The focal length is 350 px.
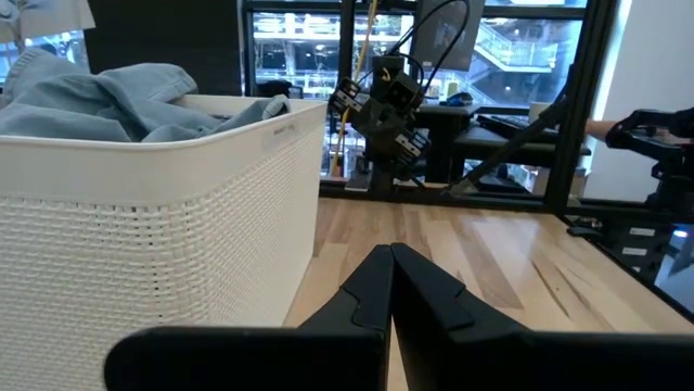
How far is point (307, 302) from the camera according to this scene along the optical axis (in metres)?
0.408

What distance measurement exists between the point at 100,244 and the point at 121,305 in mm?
34

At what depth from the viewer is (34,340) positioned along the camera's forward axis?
0.194 m

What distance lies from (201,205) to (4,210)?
9.1cm

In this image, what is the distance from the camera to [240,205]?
216mm

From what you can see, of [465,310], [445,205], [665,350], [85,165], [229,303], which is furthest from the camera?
[445,205]

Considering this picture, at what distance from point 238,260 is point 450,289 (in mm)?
183

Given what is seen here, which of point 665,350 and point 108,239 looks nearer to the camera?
point 665,350

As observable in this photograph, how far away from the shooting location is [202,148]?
6.51 inches

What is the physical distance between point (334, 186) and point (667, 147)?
623mm

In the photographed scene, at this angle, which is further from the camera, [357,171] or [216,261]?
[357,171]

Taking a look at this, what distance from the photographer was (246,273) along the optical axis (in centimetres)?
24.7

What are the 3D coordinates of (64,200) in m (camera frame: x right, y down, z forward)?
(-0.132, 0.000, 0.161)

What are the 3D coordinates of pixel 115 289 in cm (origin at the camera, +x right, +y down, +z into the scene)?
(-11.8, 4.5, 17.5)

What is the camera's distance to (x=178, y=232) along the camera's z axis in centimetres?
16.5

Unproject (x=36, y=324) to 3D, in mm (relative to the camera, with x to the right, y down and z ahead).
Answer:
(-171, 68, 189)

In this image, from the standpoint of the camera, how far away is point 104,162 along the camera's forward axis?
0.152 m

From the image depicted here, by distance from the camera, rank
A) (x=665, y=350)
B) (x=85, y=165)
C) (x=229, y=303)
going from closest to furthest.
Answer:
(x=665, y=350), (x=85, y=165), (x=229, y=303)

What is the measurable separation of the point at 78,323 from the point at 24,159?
8.9 centimetres

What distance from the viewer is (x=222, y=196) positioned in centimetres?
19.1

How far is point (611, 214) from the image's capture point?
0.677 meters

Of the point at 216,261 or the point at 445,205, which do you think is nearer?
the point at 216,261
